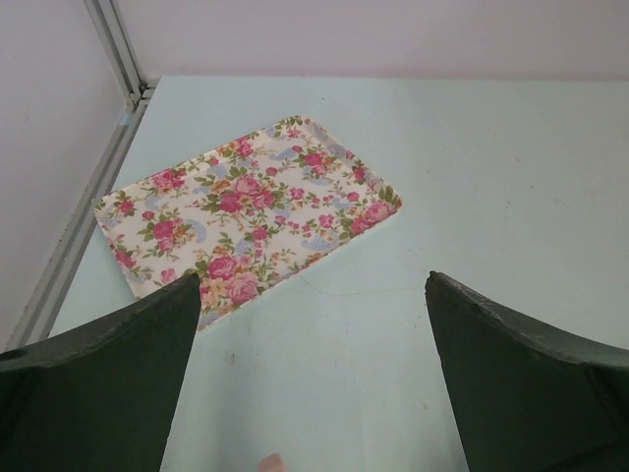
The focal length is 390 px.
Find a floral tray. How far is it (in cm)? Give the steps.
Location: (243, 215)
Edges: (127, 278), (344, 148)
Span in the image = sqrt((344 - 127)^2 + (278 - 148)^2) = 253 px
Actual span ≈ 29.7 cm
Distance from the camera = focal length * actual span / span in the image = 390 * 29.7 / 253 = 45.8 cm
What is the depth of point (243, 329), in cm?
35.7
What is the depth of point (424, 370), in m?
0.338
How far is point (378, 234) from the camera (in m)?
0.428
